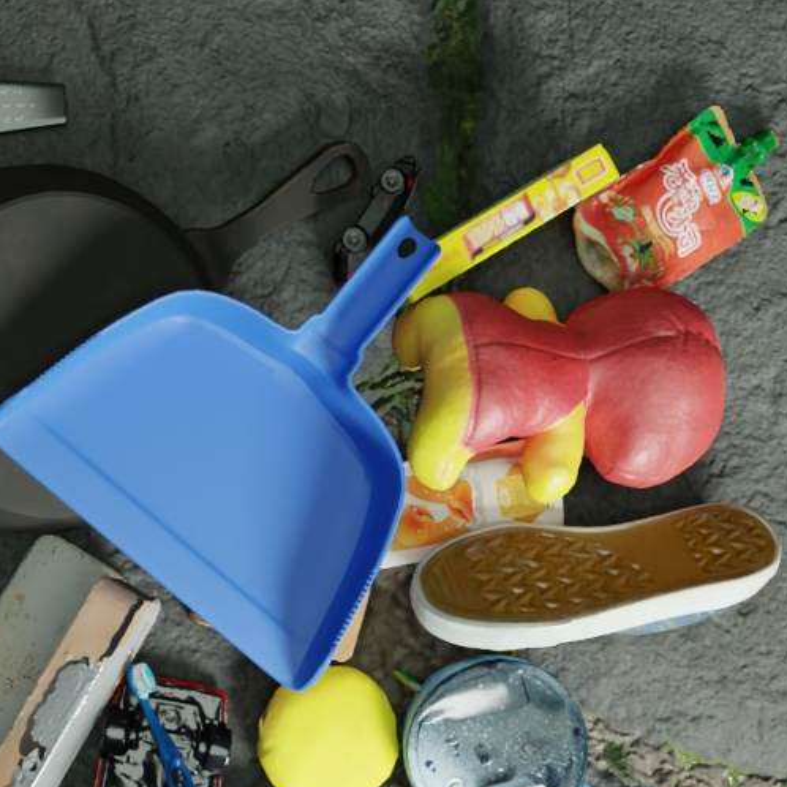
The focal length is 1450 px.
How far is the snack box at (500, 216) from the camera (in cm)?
91.6
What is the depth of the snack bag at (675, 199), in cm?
95.0
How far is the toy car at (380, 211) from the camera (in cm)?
92.6
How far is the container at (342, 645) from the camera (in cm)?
91.7
